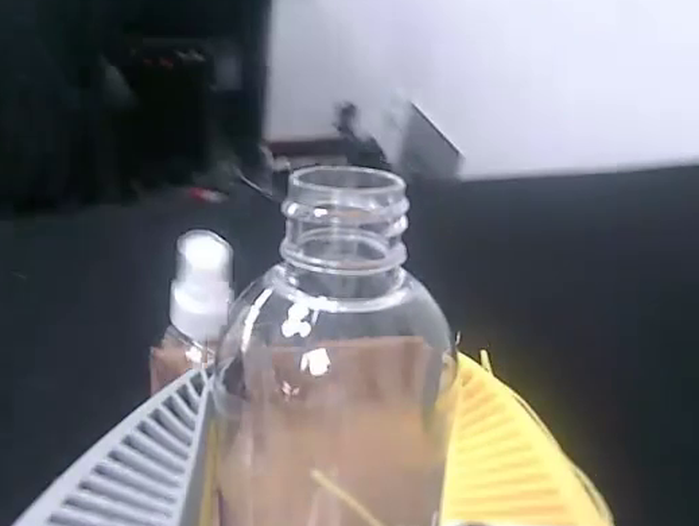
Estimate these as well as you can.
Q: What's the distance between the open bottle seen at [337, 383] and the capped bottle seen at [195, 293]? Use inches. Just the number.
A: 6.0
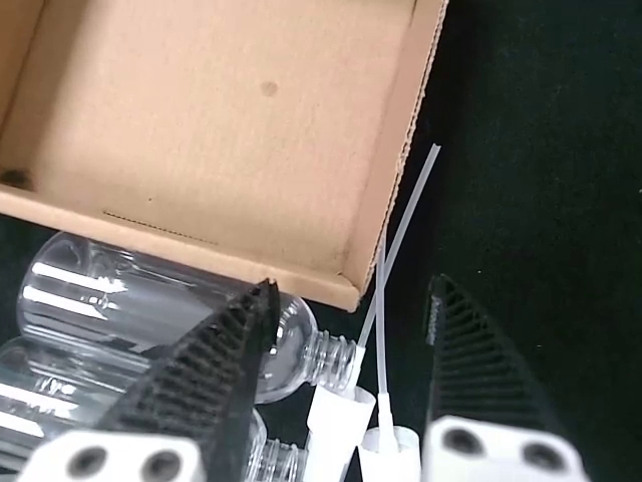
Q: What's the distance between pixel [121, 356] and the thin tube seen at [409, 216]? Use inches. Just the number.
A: 4.8
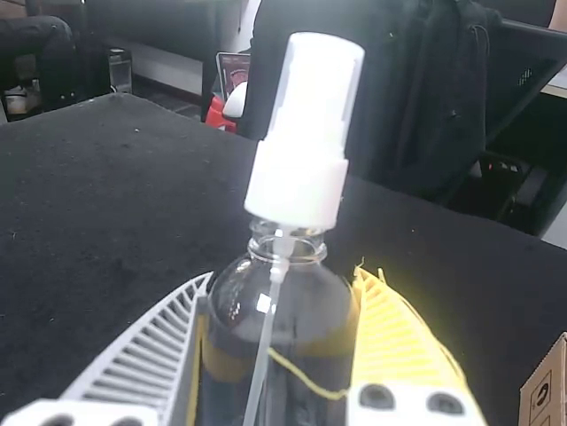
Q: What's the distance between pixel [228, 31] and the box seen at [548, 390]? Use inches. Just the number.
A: 87.8
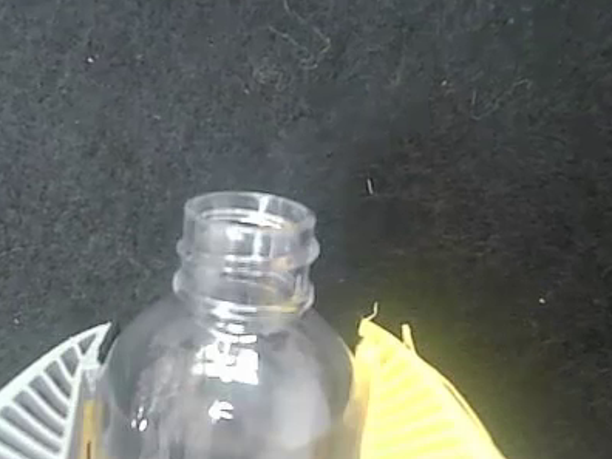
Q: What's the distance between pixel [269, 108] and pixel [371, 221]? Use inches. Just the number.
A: 1.3
